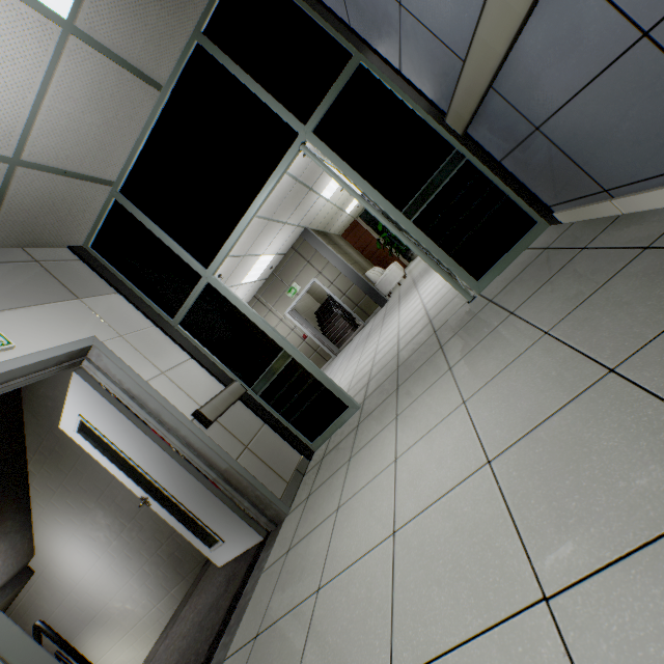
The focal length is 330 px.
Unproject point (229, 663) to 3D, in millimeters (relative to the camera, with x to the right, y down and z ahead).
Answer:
(-523, 1696, 1698)

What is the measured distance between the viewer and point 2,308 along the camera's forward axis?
2.41 metres

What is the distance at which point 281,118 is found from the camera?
2.86 m

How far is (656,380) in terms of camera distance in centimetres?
91

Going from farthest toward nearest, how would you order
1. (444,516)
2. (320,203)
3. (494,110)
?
(320,203) > (494,110) > (444,516)

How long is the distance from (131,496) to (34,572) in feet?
8.12

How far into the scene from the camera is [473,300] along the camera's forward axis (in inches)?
112

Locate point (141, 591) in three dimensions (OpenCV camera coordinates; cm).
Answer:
(-259, 353, 452)

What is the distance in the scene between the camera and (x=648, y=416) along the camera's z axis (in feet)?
2.79

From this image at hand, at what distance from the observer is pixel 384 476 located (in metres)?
1.81

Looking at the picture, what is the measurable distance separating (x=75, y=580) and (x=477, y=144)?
23.6 feet

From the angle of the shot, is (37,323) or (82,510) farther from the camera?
(82,510)

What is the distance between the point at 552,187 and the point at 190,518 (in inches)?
156

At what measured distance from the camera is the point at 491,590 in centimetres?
85

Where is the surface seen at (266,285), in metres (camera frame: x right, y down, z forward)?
(-2.09, -1.46, 10.52)

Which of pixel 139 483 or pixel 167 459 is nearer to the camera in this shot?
pixel 167 459

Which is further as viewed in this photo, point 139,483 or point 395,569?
point 139,483

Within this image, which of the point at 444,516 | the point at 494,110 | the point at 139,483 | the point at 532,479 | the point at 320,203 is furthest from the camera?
the point at 320,203

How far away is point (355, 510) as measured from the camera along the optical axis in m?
1.79

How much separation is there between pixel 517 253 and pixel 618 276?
142 cm

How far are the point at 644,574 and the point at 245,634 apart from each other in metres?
1.96

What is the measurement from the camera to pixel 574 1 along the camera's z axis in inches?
41.6

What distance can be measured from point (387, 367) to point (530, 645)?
2.96m
